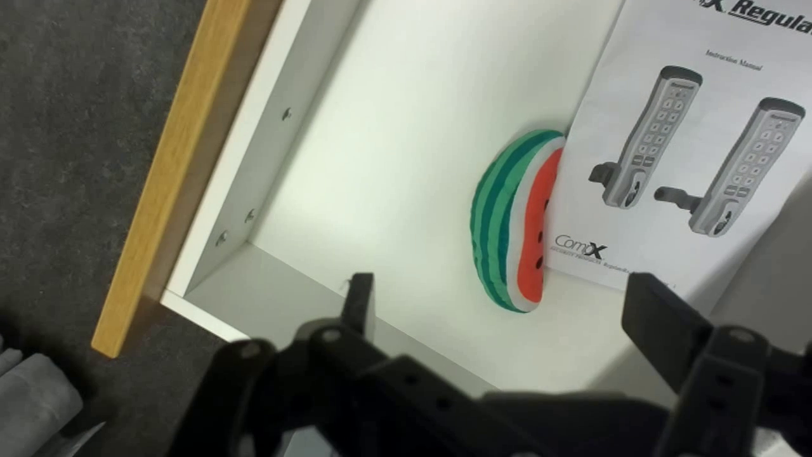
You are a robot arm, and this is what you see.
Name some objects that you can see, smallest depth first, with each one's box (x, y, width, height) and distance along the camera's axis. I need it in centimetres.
1. watermelon plush toy: [470, 130, 95, 182]; 28.6 cm
2. white instruction manual: [546, 0, 266, 302]; 30.1 cm
3. white drawer: [160, 0, 511, 402]; 34.1 cm

